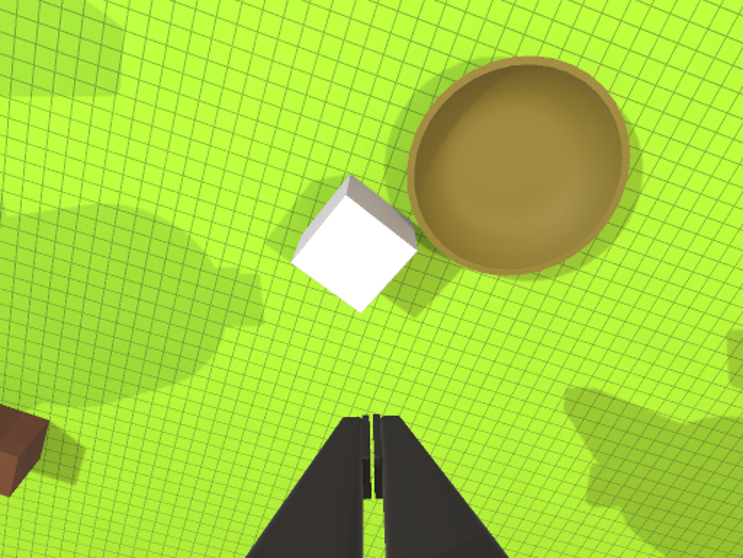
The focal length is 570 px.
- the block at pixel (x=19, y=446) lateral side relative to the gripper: Left.
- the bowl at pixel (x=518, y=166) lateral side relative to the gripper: Right.
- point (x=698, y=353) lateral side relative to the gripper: Right.
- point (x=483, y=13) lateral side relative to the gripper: Right.
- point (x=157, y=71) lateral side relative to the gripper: Left.
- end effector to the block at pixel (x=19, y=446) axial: 0.120 m.
